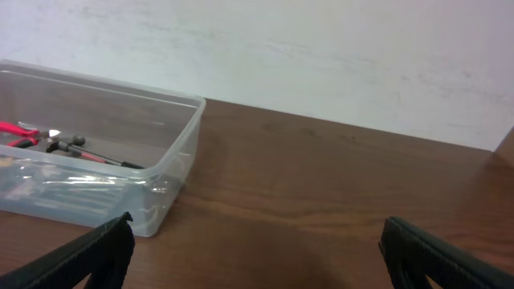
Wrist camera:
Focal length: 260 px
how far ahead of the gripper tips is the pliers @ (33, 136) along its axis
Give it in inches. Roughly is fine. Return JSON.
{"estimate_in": 10}
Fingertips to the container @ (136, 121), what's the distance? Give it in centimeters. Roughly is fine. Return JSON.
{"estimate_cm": 37}
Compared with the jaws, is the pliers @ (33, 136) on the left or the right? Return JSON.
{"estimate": "left"}
